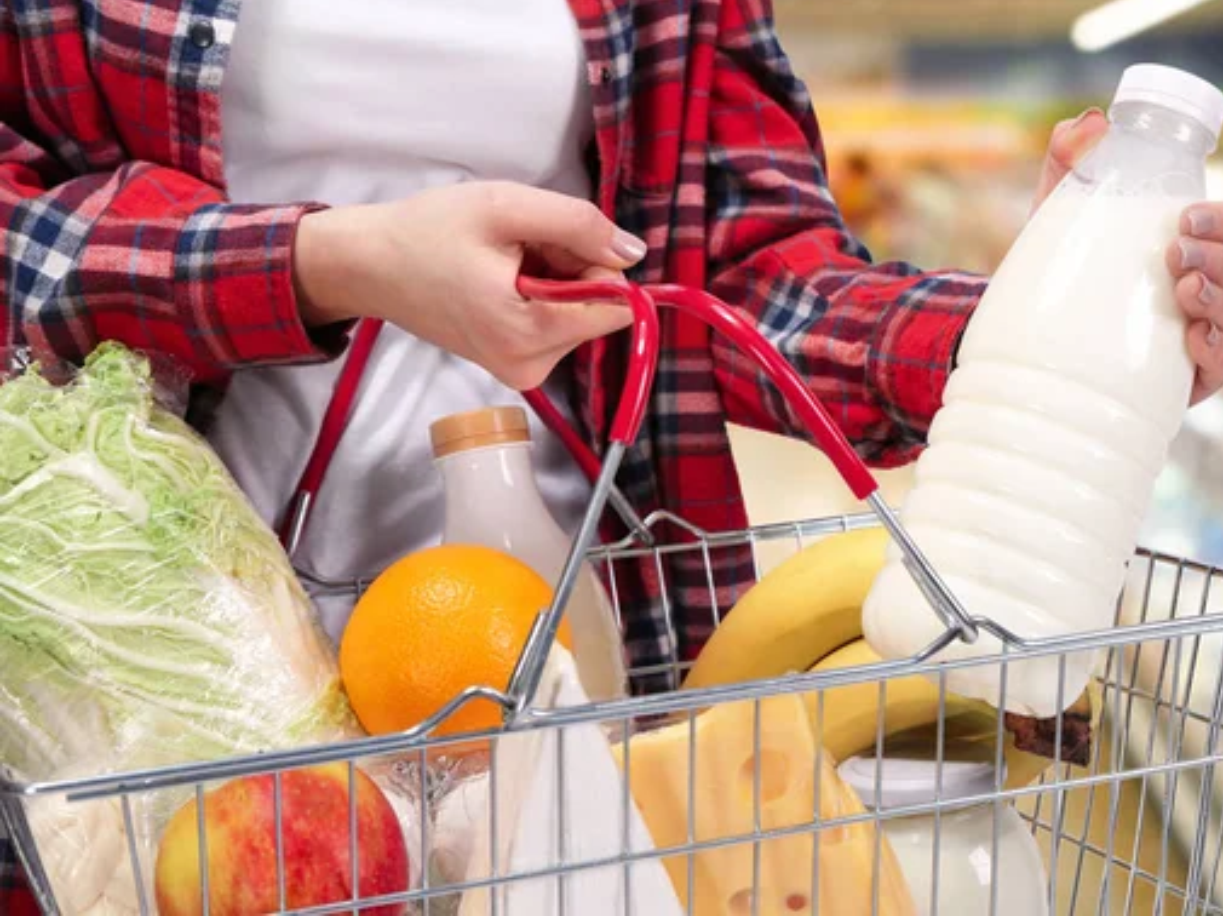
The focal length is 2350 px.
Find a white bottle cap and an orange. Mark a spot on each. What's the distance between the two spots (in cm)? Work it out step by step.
White bottle cap: pixel (914, 781), depth ≈ 83.9 cm
Orange: pixel (439, 636), depth ≈ 85.7 cm
Gap in the image plane ≈ 17.9 cm
Depth gap = 85.7 - 83.9 = 1.8 cm
Distance = √(gap in the image plane² + depth gap²) = √(17.9² + 1.8²) = 18.0 cm
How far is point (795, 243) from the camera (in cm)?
112.6
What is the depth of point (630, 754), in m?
0.787
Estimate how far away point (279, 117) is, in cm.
105.4
